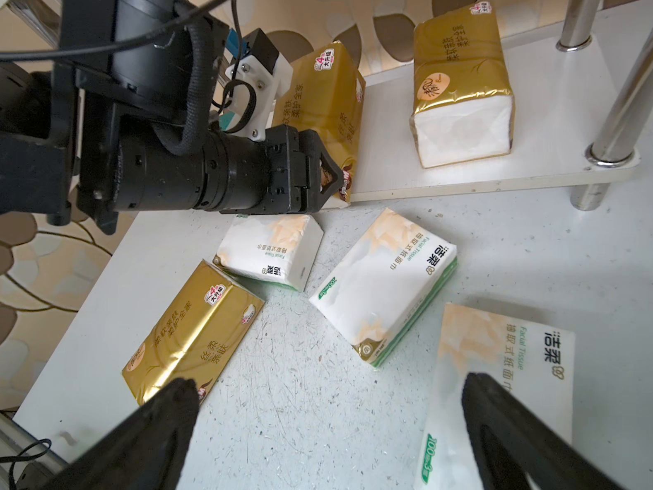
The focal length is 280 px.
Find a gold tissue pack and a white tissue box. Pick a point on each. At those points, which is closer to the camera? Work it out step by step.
Gold tissue pack: at (191, 342), depth ≈ 32.3 cm
White tissue box: at (269, 245), depth ≈ 36.8 cm
Compare the depths: 32.3 < 36.8
Closer: gold tissue pack
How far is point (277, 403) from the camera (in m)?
0.32
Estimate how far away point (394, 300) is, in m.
0.27
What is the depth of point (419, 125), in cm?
26.8
